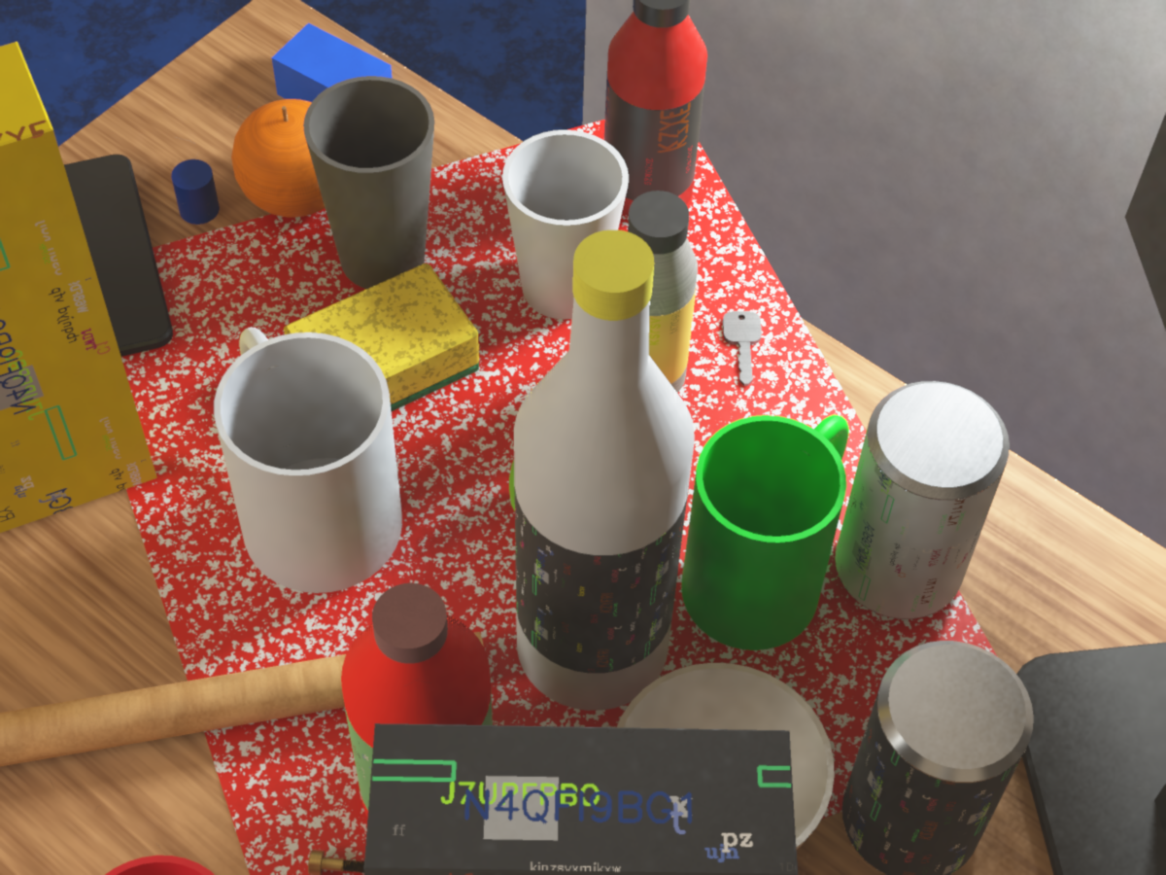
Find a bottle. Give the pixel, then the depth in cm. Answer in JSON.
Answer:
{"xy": [600, 492], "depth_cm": 78.5}

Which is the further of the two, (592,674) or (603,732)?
(592,674)

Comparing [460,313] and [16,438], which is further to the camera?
[460,313]

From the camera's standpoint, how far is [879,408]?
90.2 cm

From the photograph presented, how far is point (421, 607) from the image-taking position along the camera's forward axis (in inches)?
30.64

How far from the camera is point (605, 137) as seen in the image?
109.2 cm

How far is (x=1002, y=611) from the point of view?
981 millimetres

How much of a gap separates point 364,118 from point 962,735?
0.471 meters

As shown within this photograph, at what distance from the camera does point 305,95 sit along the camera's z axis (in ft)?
3.778

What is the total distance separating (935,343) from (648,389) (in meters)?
0.864

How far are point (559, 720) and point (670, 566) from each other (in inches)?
4.86

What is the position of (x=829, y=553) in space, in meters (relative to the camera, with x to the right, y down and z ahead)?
(0.118, 0.056, 0.924)

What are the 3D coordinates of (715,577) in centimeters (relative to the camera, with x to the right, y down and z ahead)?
(6.3, 6.7, 92.1)

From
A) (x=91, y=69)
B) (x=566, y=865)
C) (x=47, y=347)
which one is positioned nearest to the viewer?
(x=566, y=865)

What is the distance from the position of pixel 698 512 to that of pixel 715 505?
63 mm

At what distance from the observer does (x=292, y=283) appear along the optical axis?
1.088 meters

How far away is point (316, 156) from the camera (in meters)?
0.996

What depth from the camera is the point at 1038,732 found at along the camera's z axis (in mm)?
932
